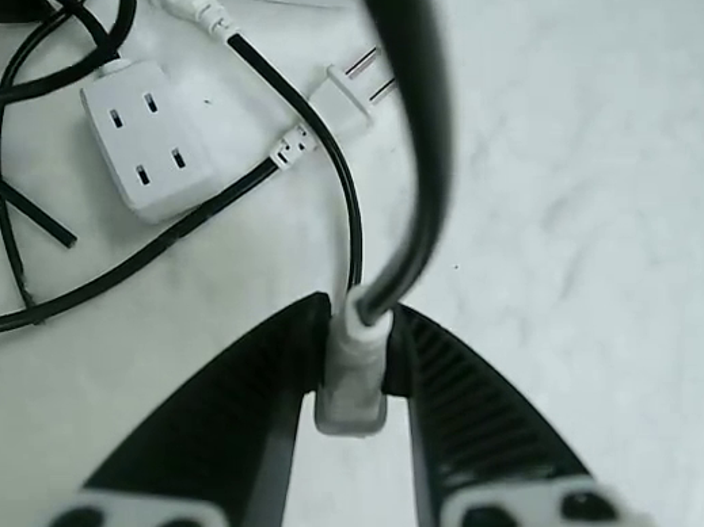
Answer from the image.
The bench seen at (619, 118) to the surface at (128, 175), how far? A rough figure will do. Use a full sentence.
distance from the bench seen at (619, 118) to the surface at (128, 175) is roughly 17 cm
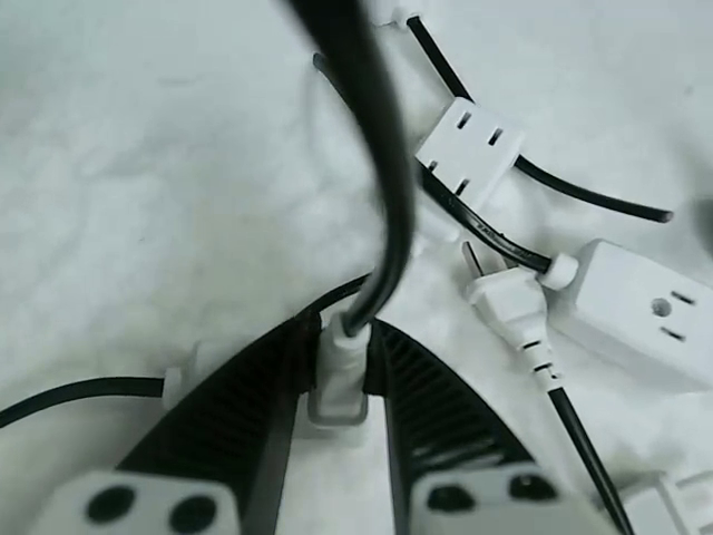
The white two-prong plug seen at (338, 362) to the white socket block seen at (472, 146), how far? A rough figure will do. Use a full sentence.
distance from the white two-prong plug seen at (338, 362) to the white socket block seen at (472, 146) is roughly 9 cm
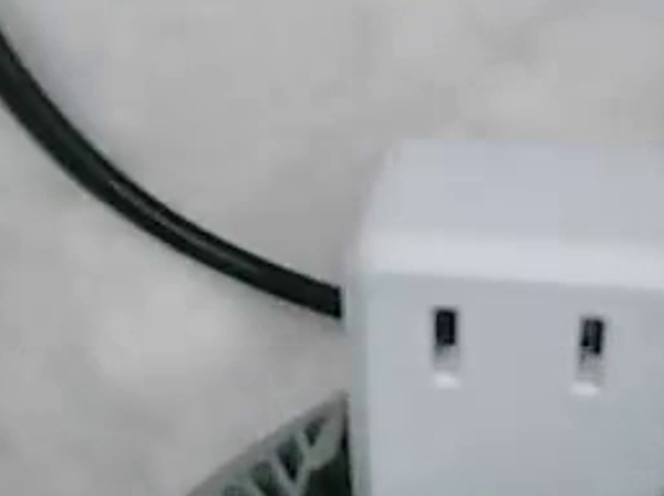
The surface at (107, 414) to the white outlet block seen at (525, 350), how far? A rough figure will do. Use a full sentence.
distance from the surface at (107, 414) to the white outlet block seen at (525, 350) is roughly 5 cm
